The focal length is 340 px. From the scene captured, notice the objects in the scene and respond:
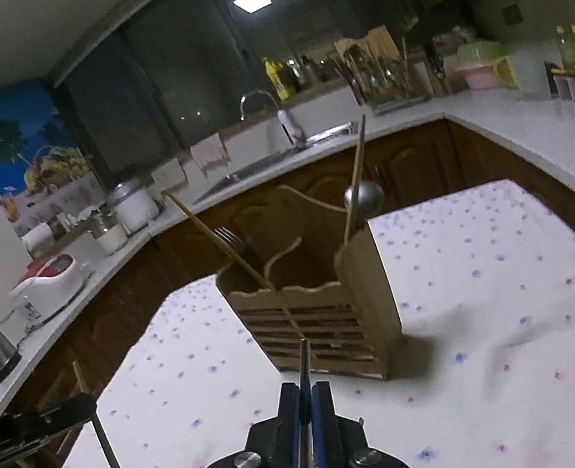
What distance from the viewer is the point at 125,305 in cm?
132.5

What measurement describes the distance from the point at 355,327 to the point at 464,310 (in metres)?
0.14

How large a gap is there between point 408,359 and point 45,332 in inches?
50.04

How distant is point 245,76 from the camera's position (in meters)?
1.89

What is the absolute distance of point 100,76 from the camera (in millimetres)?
2028

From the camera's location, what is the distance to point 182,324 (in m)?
0.61

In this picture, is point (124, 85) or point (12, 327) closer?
point (12, 327)

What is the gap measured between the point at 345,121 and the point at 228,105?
0.73 metres

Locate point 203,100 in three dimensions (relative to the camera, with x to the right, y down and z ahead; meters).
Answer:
(-0.520, -0.860, 2.002)

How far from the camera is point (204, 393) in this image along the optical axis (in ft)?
1.29

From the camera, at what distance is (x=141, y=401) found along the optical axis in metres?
0.44

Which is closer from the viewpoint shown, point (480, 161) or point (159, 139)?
point (480, 161)

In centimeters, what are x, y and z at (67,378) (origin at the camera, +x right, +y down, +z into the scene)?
(-78.3, 45.8, 93.4)

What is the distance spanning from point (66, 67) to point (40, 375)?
2.22 m

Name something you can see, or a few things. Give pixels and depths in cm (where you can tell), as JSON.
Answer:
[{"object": "spoon", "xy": [363, 196], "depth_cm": 29.0}, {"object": "thin metal chopstick", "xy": [305, 384]}, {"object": "fork", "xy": [230, 238]}]

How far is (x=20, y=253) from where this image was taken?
4.579 feet

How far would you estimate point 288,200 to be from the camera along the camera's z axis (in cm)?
32.4

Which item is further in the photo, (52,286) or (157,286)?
(157,286)
